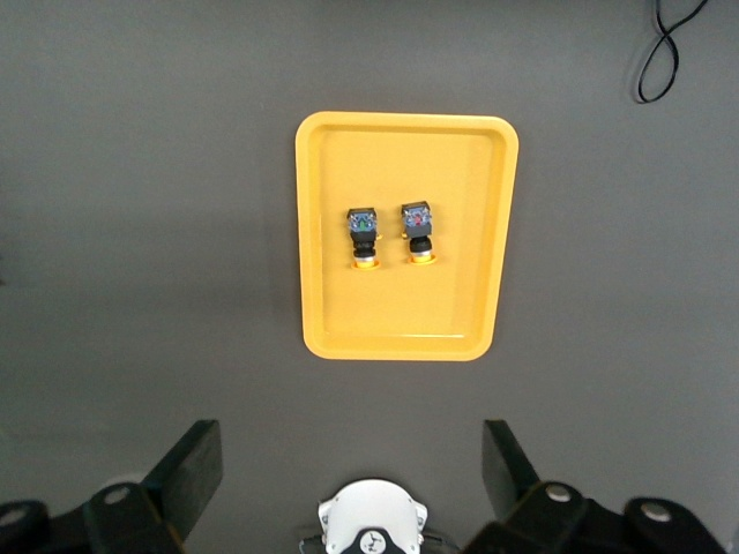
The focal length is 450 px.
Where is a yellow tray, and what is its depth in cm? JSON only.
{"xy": [401, 311], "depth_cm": 64.4}
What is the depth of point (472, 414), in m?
0.714
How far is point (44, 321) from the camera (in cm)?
65.1
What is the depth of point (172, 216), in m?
0.592
